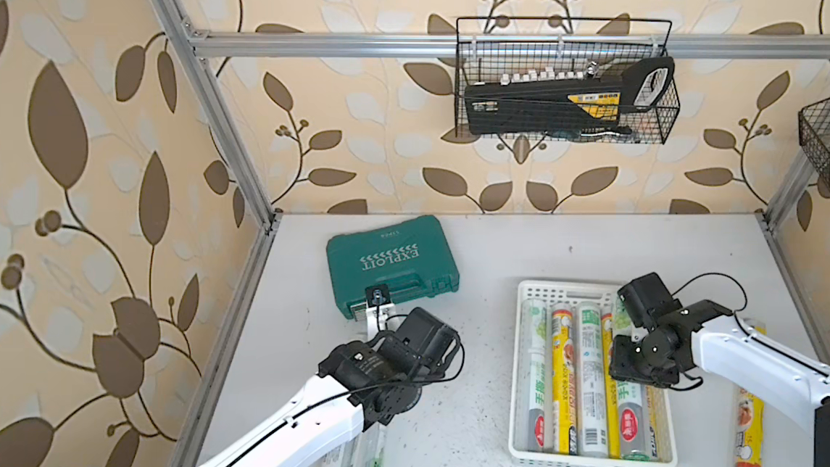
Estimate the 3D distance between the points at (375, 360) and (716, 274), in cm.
53.3
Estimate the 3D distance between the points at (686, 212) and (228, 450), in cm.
111.1
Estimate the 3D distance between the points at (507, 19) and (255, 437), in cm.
76.7
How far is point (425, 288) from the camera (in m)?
1.051
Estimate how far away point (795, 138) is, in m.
0.906
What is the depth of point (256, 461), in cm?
45.9
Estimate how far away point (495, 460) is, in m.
0.879
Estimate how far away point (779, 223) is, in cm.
124.1
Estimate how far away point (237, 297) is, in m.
1.150
